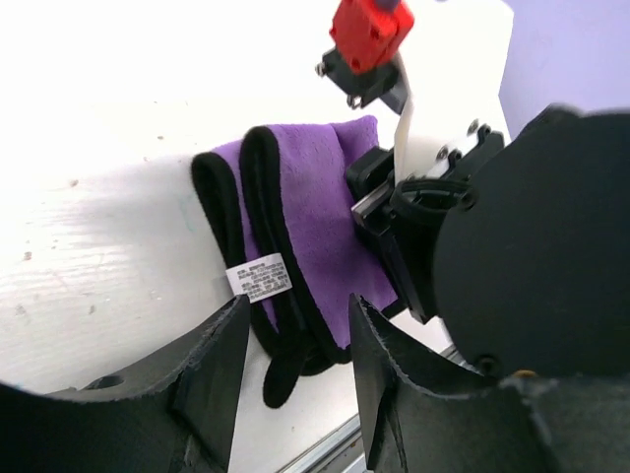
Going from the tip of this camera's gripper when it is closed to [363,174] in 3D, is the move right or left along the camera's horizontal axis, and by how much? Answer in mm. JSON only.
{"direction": "right", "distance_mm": 26}

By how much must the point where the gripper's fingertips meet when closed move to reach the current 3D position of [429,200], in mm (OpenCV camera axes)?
(52, -40, 8)

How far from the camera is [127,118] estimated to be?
18.9 centimetres

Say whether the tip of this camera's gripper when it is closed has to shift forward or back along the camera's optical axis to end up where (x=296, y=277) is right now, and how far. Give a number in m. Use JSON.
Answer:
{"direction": "forward", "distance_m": 0.069}

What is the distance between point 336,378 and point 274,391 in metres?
0.054

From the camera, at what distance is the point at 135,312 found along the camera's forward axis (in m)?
0.171

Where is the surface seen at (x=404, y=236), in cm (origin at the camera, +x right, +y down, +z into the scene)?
(3.5, -0.1, 16.3)

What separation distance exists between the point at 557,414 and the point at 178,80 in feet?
0.762

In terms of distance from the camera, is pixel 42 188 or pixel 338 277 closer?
pixel 42 188

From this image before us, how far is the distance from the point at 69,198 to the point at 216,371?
0.388 feet

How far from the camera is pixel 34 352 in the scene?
143mm

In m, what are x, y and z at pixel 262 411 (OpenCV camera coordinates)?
(-0.032, 0.092, 0.204)

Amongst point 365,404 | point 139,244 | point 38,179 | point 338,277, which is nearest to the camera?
point 365,404

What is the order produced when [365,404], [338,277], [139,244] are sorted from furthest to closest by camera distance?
1. [338,277]
2. [139,244]
3. [365,404]

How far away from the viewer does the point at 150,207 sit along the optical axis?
0.187 m

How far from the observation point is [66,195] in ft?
0.532

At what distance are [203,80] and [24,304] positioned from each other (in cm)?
15.1

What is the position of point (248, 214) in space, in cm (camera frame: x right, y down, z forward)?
(-4.0, -1.4, 21.0)

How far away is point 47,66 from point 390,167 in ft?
0.518

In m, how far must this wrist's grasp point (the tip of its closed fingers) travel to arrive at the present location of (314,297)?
0.080

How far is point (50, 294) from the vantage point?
150 millimetres

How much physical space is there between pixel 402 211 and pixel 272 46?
0.622 feet

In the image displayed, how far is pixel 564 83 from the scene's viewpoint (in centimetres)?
62.9

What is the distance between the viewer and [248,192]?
0.208m

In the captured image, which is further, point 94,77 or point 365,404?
point 94,77

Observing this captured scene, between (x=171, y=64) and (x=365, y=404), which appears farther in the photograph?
(x=171, y=64)

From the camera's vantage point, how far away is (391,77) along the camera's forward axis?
0.132 meters
